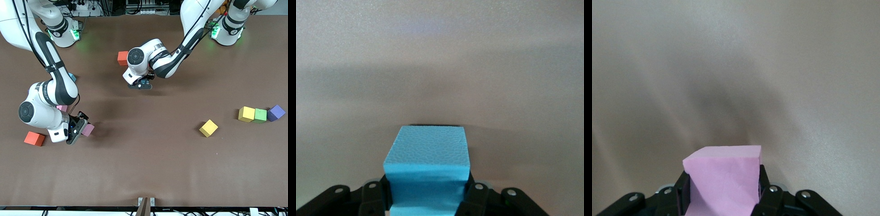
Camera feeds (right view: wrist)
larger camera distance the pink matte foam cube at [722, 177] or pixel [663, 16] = pixel [663, 16]
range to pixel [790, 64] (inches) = 9.4
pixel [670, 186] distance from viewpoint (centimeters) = 12.2
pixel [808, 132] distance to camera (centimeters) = 22.8
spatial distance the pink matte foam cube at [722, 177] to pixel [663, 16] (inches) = 11.1
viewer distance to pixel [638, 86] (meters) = 0.289
